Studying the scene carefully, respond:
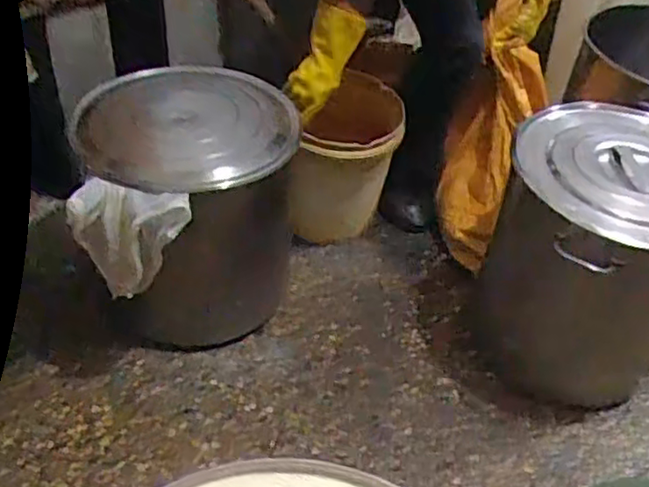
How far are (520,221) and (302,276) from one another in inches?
22.52

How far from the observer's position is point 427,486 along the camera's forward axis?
126.4 centimetres

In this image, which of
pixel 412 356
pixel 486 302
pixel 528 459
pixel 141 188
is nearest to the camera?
pixel 141 188

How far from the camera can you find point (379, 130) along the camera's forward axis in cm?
181.5

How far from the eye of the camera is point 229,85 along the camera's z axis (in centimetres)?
140.2

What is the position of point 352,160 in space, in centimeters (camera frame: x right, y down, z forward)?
(6.4, -19.2, 153.4)

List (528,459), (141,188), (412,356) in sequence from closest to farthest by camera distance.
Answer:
(141,188) < (528,459) < (412,356)

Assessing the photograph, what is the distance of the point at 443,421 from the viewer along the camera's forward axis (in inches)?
53.82

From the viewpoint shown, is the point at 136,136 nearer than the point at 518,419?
Yes

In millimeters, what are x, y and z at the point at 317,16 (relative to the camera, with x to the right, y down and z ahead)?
(-13, -464, 1352)

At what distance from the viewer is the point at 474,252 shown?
5.553 ft

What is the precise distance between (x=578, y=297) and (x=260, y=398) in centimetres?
86.1

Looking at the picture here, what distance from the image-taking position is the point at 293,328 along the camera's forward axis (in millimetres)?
1522

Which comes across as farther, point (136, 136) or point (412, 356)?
point (412, 356)

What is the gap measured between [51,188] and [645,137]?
1459 millimetres

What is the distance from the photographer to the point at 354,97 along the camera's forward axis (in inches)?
66.46

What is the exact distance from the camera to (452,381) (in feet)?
4.713

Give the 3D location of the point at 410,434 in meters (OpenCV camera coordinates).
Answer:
(0.175, 0.387, 1.339)

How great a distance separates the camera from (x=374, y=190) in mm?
1631

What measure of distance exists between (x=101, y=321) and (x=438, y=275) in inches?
32.65

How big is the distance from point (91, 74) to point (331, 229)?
28.76 inches

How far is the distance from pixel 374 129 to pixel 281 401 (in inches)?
31.77

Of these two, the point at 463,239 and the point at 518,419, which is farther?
the point at 463,239
